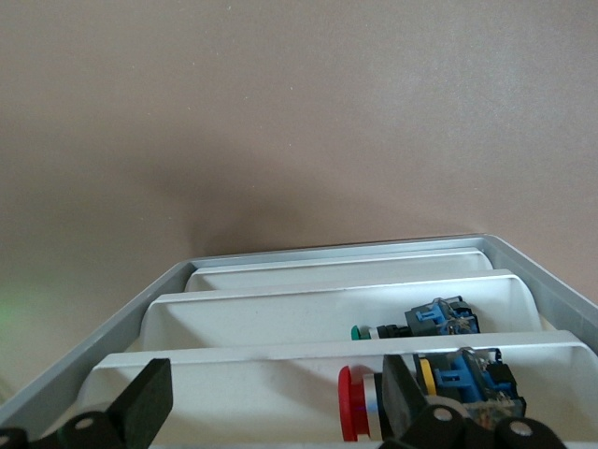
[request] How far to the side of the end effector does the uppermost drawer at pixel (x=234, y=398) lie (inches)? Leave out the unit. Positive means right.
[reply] -1
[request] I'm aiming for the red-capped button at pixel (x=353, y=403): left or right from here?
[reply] right
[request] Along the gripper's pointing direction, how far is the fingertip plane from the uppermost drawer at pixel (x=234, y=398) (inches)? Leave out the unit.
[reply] 1
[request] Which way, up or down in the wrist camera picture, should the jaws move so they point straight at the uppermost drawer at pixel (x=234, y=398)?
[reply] down
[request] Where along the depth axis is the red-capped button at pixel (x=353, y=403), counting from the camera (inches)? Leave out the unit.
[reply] 7
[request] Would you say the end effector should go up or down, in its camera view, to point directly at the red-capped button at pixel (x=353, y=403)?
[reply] down
